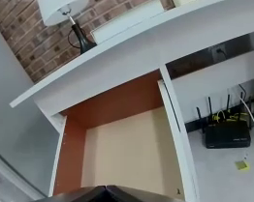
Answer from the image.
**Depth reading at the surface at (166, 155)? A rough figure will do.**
0.31 m

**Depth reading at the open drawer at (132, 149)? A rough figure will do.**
0.35 m

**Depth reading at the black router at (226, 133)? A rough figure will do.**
0.75 m

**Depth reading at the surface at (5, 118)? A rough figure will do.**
0.54 m

